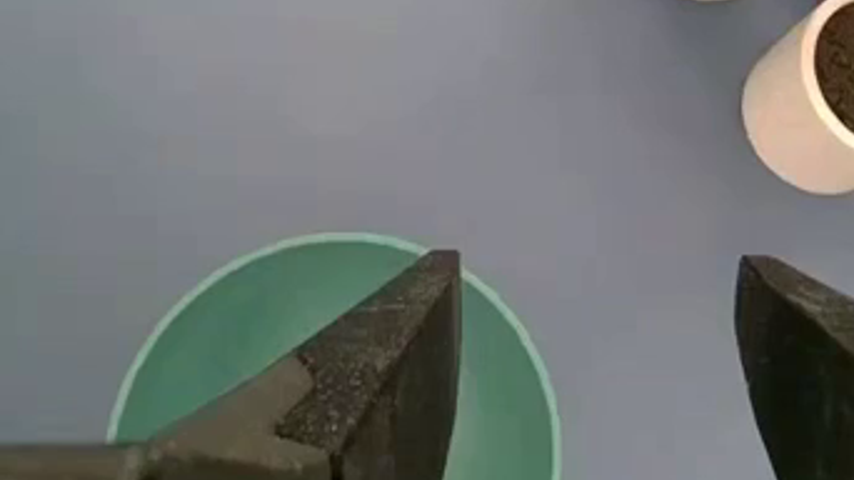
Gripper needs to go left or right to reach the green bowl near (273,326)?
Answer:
Left.
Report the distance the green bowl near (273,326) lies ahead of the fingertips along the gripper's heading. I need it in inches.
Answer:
Looks like 6.9 inches.
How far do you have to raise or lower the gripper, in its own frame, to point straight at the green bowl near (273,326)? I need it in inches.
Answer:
You'd move 4.8 inches down.
